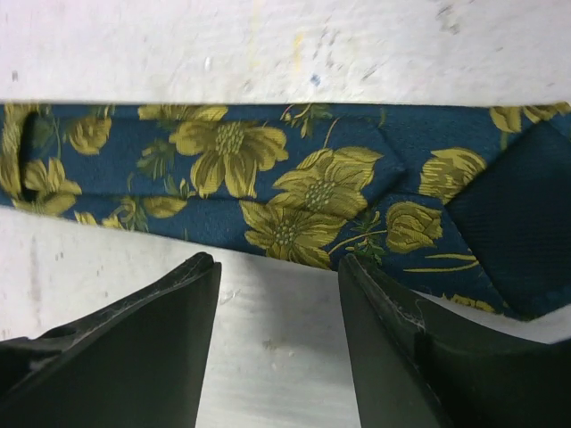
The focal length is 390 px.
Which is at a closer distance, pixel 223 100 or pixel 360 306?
pixel 360 306

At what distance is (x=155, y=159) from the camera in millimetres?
160

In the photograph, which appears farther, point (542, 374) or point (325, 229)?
point (325, 229)

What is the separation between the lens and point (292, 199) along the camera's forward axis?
0.472 feet

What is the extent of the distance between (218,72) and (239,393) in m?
0.140

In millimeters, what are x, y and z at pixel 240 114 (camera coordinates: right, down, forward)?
(-18, -40, 156)

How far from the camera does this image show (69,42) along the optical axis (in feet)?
0.613

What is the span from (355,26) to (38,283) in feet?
0.658

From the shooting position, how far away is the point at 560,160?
119 mm

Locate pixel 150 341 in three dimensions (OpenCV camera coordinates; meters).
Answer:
(-0.027, 0.026, 0.077)

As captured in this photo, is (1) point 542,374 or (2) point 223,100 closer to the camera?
(1) point 542,374

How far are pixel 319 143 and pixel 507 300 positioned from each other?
0.274 feet

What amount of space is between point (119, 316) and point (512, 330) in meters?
0.129

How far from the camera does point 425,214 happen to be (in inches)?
5.25

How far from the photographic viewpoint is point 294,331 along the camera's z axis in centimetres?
16.1

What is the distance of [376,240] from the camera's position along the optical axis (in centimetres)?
13.9

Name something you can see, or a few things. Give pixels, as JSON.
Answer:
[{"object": "tie", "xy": [268, 178]}]

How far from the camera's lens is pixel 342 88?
14.8cm
